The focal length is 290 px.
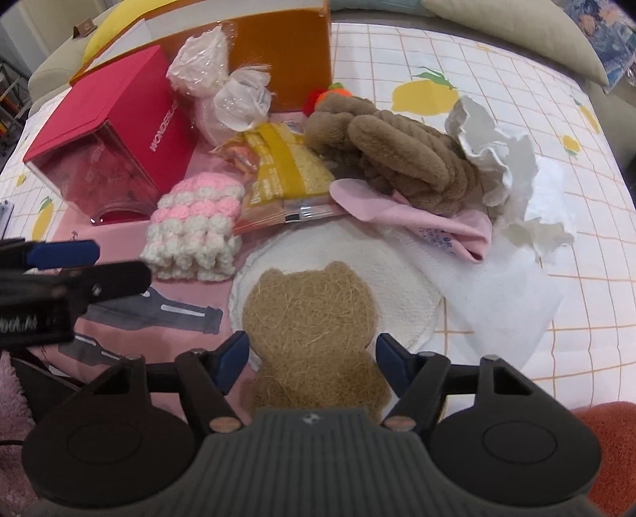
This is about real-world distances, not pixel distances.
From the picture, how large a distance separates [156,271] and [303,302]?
129 mm

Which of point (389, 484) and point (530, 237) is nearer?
point (389, 484)

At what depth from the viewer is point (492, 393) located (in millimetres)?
63

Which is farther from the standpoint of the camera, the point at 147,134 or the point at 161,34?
the point at 161,34

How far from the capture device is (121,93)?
5.99 inches

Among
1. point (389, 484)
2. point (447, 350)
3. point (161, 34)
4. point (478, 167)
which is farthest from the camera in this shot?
point (161, 34)

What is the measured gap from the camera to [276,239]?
0.725 ft

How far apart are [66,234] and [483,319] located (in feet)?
1.365

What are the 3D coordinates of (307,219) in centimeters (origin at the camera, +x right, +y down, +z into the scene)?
(-0.4, -3.4, 20.7)

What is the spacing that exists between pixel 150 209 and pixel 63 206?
186mm

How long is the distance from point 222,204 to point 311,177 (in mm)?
67

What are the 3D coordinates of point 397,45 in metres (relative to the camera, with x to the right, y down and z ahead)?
(0.125, -0.330, 0.340)

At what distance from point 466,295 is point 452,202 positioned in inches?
2.42

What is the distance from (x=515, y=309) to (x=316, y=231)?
0.508ft

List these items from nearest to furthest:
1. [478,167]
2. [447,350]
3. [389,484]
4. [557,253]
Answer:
1. [389,484]
2. [478,167]
3. [447,350]
4. [557,253]

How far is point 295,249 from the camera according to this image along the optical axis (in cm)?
21.5

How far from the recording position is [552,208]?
16.4 centimetres

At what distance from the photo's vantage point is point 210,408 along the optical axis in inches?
2.44

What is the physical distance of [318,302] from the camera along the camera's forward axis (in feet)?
0.488

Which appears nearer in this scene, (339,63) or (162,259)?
(162,259)

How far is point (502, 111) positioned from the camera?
0.275 metres

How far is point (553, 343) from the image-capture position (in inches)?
6.80

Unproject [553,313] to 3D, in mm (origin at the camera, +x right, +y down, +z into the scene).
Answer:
(179, 34, 167)
